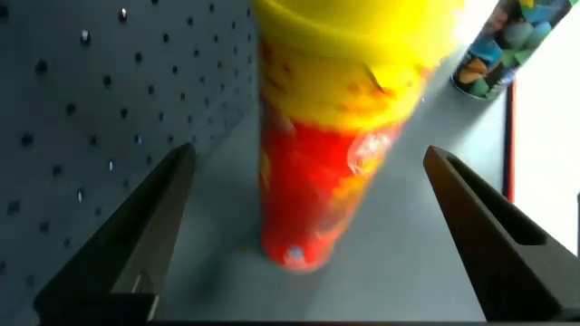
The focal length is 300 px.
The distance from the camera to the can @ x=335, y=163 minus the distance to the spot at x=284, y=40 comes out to 36 mm.
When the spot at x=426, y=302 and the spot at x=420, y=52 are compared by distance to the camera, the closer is the spot at x=420, y=52.
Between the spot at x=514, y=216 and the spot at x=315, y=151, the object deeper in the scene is the spot at x=315, y=151.
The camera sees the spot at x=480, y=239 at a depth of 89 mm.
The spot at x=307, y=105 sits 97 mm from the camera.
